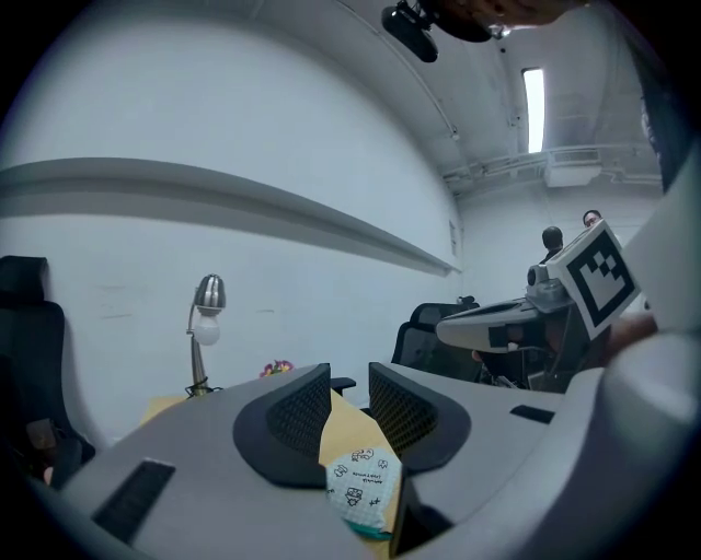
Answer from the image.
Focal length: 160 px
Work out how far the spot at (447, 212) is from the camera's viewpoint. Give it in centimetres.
232.8 cm
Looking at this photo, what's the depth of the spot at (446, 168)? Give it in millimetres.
2292 mm
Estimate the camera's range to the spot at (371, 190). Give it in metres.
0.998 m
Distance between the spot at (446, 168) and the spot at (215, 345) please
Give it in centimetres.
359.3 cm
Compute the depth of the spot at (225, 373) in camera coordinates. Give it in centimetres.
54.7 cm
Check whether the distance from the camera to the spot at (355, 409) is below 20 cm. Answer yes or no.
no
